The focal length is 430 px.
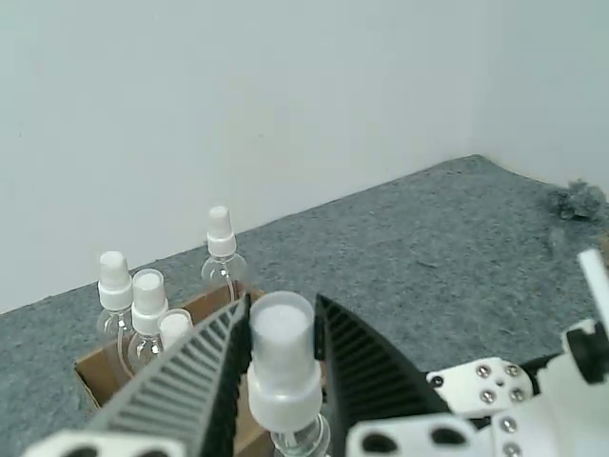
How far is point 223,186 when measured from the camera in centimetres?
55.7

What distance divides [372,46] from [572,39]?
310mm

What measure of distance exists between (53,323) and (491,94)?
0.747 metres

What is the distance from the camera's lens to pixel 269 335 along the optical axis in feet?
0.372

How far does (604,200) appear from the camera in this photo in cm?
63.3

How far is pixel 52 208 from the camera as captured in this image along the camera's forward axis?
1.496ft

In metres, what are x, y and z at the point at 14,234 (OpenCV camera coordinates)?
(-0.300, 0.003, 0.448)

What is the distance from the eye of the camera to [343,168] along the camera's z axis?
0.662 m

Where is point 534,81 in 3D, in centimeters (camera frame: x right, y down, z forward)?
(37.5, -24.4, 69.9)

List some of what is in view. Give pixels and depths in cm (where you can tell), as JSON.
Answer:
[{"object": "cardboard box", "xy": [90, 371], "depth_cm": 36.7}, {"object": "capped bottles", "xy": [149, 301], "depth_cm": 27.0}, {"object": "bottle", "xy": [302, 442]}]

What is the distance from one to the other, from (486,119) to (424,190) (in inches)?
8.32

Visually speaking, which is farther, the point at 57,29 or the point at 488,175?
the point at 488,175

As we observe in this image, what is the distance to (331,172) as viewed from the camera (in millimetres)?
651

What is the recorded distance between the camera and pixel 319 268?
0.543 m

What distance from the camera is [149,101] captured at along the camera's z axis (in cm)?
46.1

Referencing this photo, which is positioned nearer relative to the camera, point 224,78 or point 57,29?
point 57,29

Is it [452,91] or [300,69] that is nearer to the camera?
[300,69]

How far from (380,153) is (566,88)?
0.994ft
